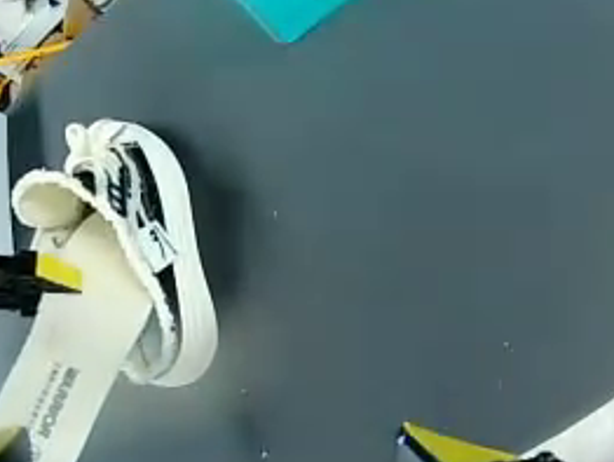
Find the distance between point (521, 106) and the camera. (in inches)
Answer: 12.6
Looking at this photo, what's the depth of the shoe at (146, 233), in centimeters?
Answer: 34.7
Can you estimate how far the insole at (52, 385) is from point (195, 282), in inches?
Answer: 5.2
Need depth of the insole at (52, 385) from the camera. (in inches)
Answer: 11.1
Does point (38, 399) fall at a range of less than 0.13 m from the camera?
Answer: No.
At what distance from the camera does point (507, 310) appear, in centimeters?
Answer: 28.6
